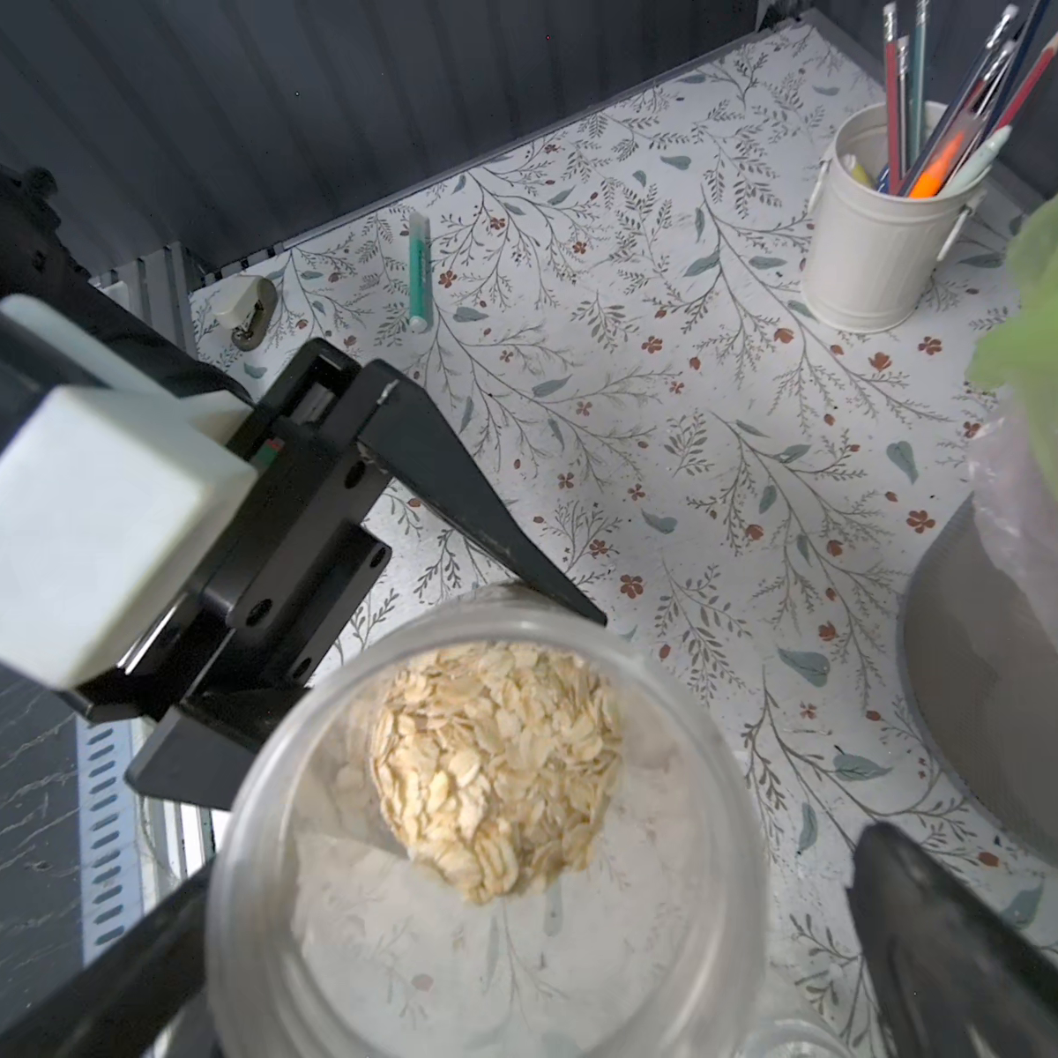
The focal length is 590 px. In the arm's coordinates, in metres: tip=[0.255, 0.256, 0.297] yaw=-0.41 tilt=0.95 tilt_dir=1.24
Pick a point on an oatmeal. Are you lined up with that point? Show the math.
Oatmeal: at (499, 761)
Spot straight below the gripper: (597, 856)
Offset right in the picture ≈ -0.020 m
Offset up in the picture ≈ 0.016 m
Picture right, in the arm's axes = (cos(yaw), sin(yaw)) = (cos(-0.41), sin(-0.41)) = (0.917, -0.399)
Picture up, in the arm's axes = (-sin(yaw), cos(yaw)) = (0.399, 0.917)
Move = offset right · picture right + offset up · picture up = -0.020 · (0.917, -0.399) + 0.016 · (0.399, 0.917) = (-0.012, 0.023) m
Goal = tip + move = (0.255, 0.256) + (-0.012, 0.023) = (0.243, 0.279) m
Length of the move = √((-0.012)² + 0.023²) = 0.026 m
Lined up (within 0.02 m)? 0.026 ≥ 0.02, so no
